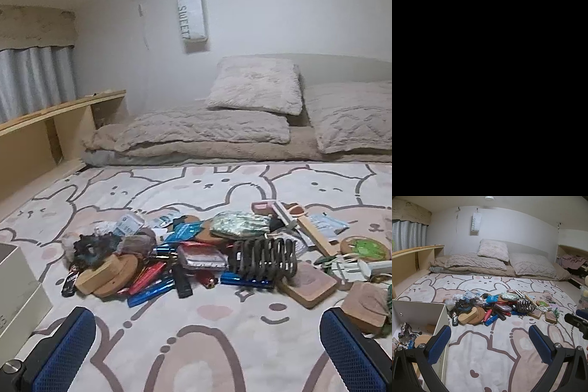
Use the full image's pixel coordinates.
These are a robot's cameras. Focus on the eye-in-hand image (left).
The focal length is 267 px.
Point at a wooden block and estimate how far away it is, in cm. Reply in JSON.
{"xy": [308, 284], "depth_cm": 35.0}
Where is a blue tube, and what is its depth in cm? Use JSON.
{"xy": [151, 294], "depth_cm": 39.5}
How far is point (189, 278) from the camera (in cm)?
42.1
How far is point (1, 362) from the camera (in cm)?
25.1
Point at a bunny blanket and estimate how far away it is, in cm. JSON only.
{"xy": [207, 389], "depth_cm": 24.9}
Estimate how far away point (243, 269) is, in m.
0.374
